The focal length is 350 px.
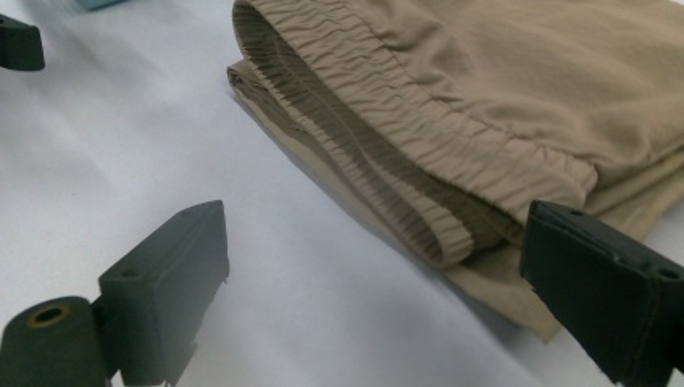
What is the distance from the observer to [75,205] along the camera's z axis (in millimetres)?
172

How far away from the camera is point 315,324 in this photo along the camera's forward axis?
13.6 cm

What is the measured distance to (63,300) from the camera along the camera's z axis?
0.203ft

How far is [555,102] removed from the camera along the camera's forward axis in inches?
7.05

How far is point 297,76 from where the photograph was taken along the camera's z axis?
0.184 m

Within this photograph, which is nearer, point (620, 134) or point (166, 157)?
point (620, 134)

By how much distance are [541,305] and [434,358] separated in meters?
0.042

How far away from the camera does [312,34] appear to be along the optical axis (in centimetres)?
16.8

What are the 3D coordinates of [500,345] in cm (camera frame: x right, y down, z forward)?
(5.9, 5.7, 12.9)

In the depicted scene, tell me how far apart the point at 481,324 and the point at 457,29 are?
18.0cm

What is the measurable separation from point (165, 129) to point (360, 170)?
0.396 ft

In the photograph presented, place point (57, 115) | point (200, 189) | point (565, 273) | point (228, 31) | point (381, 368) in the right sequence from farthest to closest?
point (228, 31) > point (57, 115) > point (200, 189) > point (381, 368) > point (565, 273)

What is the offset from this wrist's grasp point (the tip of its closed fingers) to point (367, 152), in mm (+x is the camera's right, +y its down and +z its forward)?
(3, -25, 44)

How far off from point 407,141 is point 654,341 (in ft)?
0.326

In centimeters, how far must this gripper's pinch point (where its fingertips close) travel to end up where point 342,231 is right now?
4.9

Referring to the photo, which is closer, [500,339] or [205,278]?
[205,278]

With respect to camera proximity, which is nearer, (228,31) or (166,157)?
(166,157)

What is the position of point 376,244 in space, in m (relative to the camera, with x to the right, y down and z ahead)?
(0.016, 0.023, 0.155)

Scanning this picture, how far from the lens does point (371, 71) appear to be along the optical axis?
163 millimetres

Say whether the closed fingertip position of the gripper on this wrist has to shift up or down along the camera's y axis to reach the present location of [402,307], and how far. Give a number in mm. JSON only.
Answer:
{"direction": "down", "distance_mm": 39}

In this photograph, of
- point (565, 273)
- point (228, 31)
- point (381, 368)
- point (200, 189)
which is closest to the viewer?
point (565, 273)

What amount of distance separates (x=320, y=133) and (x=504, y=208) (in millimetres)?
91

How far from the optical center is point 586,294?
72mm

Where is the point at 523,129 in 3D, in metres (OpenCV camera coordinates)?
(0.079, -0.028, 0.152)

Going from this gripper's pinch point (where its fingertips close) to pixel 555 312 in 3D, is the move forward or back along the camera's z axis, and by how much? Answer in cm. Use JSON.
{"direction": "back", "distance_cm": 3.1}

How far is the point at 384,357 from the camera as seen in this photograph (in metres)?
0.128

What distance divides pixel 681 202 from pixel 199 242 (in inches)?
8.23
